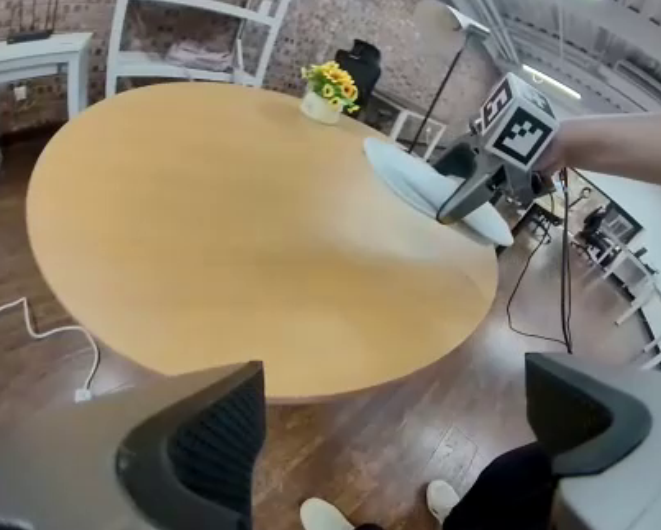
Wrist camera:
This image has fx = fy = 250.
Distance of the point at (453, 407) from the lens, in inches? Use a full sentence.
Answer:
The camera sees the point at (453, 407) at a depth of 38.6 inches.
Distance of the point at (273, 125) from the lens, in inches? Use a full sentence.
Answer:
The camera sees the point at (273, 125) at a depth of 22.3 inches.
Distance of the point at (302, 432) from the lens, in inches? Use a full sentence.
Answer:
The camera sees the point at (302, 432) at a depth of 31.7 inches.
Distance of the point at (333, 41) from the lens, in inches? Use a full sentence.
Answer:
The camera sees the point at (333, 41) at a depth of 82.7 inches.
